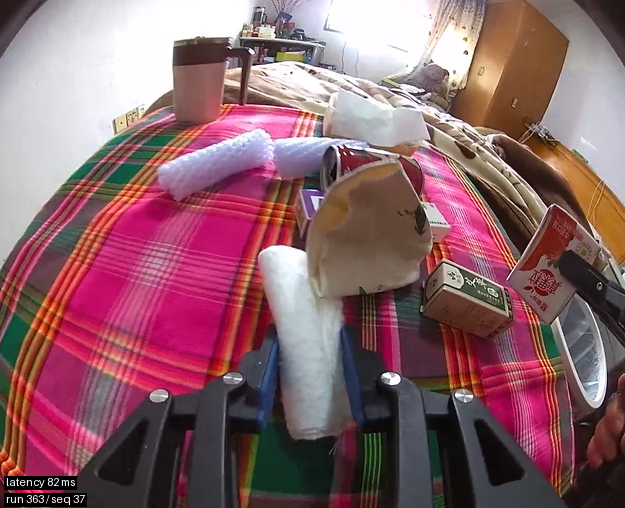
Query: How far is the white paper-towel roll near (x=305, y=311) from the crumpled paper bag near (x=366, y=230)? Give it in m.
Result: In the real scene, the white paper-towel roll near (x=305, y=311) and the crumpled paper bag near (x=366, y=230) are separated by 0.055 m, point to point.
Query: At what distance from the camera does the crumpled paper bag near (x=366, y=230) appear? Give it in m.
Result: The camera is separated from the crumpled paper bag near (x=366, y=230) by 0.133 m.
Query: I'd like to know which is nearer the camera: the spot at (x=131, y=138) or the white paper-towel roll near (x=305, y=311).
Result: Of the spot at (x=131, y=138) and the white paper-towel roll near (x=305, y=311), the lower depth value goes to the white paper-towel roll near (x=305, y=311).
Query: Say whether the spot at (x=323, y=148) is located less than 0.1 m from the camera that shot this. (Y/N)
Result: N
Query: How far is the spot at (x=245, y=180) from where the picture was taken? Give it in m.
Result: The range from the camera to the spot at (x=245, y=180) is 0.215 m.
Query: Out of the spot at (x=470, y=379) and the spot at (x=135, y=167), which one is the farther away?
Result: Between the spot at (x=470, y=379) and the spot at (x=135, y=167), the one lying at greater depth is the spot at (x=135, y=167).
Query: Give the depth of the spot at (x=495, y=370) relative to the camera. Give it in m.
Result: From the viewpoint of this photo, the spot at (x=495, y=370) is 0.134 m away.
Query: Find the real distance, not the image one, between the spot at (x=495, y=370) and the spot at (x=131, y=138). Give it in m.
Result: distance from the spot at (x=495, y=370) to the spot at (x=131, y=138) is roughly 0.461 m
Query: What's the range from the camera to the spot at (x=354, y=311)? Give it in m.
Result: From the viewpoint of this photo, the spot at (x=354, y=311) is 0.149 m away.
